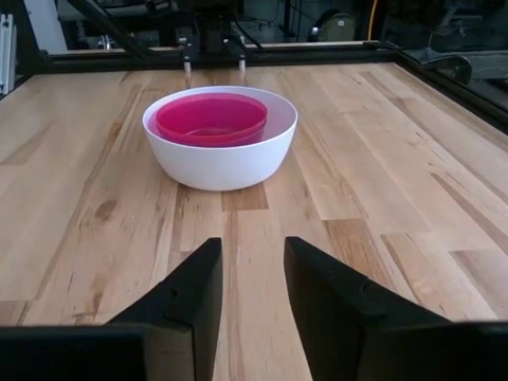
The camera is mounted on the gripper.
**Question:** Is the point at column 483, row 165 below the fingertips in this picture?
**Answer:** No.

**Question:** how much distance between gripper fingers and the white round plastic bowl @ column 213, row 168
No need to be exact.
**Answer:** About 8 in.

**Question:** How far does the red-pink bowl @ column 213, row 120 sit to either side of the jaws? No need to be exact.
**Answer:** Left by 1 in.

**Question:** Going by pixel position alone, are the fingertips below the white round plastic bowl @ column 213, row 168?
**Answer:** Yes.

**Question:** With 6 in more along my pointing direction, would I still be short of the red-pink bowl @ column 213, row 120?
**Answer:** Yes.

